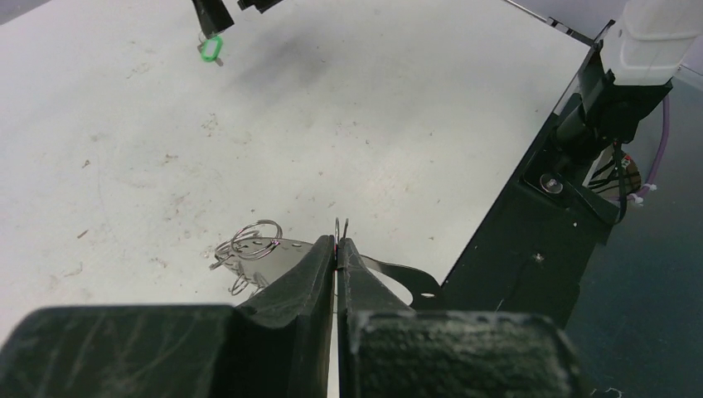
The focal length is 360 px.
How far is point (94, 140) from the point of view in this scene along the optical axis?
17.36 inches

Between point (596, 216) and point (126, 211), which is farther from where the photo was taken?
point (596, 216)

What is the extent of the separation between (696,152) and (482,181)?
1.119ft

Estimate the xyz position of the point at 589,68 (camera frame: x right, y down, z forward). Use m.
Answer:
(0.268, -0.151, 0.397)

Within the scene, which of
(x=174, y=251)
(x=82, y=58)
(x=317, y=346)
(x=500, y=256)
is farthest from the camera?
(x=82, y=58)

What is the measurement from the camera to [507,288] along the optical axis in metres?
0.401

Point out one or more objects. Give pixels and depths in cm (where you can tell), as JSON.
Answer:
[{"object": "keyring", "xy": [259, 222]}, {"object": "keys", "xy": [212, 48], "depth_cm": 52.1}]

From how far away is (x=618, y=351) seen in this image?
1.256 feet

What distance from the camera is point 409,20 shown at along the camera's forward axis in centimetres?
58.7

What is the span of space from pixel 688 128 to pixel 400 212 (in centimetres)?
47.8

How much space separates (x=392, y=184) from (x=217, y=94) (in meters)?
0.269

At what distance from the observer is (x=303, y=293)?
87mm

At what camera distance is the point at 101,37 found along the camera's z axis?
515mm

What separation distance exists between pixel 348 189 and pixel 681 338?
408 millimetres

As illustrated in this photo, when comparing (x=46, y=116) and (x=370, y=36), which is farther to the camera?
(x=370, y=36)

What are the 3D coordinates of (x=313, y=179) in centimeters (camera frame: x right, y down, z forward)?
(-4.4, -3.0, 44.3)

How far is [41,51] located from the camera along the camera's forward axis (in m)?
0.495

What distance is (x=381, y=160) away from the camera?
0.463 metres
